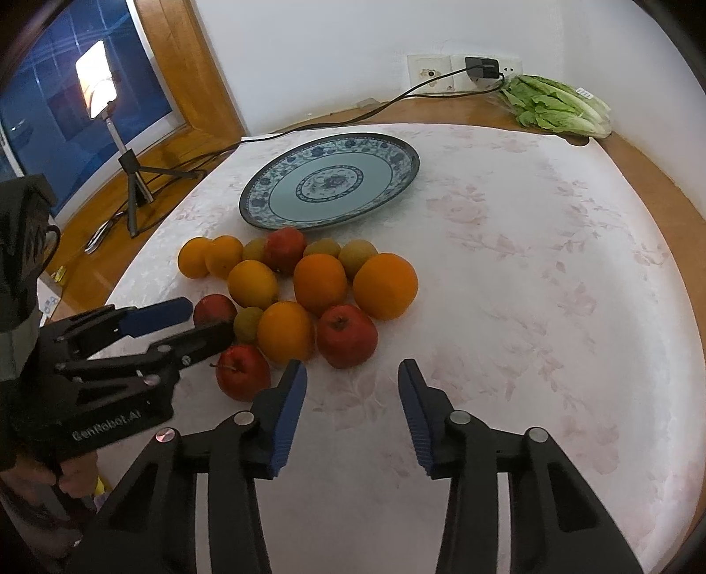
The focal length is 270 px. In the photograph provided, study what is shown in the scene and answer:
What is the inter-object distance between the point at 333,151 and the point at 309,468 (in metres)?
0.31

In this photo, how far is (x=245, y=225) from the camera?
0.798ft

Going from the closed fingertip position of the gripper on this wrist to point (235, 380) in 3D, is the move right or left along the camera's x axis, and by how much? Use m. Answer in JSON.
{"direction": "left", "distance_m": 0.060}

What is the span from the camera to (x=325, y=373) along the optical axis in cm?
14.4

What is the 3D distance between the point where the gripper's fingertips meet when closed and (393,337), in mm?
32

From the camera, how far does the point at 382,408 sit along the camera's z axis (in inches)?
5.00

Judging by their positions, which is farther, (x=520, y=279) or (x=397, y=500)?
(x=520, y=279)

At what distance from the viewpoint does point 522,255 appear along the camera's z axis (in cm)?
16.0

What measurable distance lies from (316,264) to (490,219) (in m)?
0.14

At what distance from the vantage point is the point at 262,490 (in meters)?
0.11

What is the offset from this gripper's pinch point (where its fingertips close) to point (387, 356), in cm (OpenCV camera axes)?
(1.7, -0.4, 1.4)

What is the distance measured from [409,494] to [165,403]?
0.11m

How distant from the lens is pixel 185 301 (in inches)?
6.65

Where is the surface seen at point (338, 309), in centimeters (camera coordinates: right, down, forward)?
(-0.8, 0.6, 13.1)

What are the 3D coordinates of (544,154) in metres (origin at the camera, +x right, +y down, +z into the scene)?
(0.224, -0.167, 0.228)

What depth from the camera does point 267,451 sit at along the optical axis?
6.6cm

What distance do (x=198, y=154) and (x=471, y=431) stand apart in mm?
585

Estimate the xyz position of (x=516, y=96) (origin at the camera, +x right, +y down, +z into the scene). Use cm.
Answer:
(26.2, -32.1, 28.7)

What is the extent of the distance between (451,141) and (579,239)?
0.19 meters

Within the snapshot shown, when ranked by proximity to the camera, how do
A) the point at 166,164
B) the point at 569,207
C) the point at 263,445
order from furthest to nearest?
the point at 166,164 > the point at 569,207 > the point at 263,445

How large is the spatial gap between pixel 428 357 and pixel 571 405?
0.09 metres

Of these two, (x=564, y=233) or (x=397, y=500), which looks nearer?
(x=397, y=500)

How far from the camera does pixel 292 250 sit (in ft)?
0.56

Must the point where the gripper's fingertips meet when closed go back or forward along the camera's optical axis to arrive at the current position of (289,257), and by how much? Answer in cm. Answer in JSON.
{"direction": "forward", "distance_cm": 4.2}

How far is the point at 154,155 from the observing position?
0.39 metres

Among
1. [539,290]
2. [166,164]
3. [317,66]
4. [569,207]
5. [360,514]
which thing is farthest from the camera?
[166,164]

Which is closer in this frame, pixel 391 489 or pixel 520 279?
pixel 391 489
